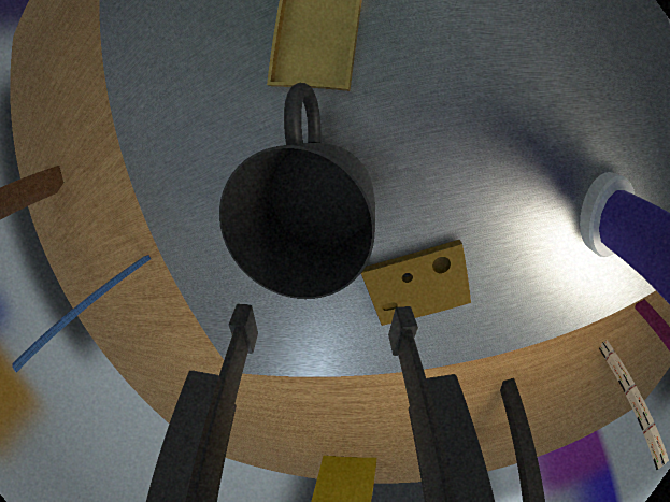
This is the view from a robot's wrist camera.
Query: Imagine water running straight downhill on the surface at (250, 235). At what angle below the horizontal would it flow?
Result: Roughly 89 degrees.
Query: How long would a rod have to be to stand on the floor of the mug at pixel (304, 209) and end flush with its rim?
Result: Roughly 76 mm.
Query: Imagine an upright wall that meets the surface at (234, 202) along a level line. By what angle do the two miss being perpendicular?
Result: Roughly 89 degrees.
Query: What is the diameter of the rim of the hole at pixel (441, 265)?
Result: Roughly 17 mm.
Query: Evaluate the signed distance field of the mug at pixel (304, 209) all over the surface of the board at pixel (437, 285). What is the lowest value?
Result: Roughly 33 mm.
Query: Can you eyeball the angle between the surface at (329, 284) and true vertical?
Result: Roughly 0 degrees.
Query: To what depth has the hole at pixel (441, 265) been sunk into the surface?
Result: Roughly 8 mm.
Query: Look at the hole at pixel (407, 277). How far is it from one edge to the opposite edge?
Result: Roughly 11 mm.
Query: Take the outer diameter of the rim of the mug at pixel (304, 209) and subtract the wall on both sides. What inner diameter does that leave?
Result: Roughly 92 mm.
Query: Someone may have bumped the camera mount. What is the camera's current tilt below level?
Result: Roughly 62 degrees.
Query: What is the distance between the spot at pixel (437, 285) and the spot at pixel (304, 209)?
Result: Roughly 140 mm.
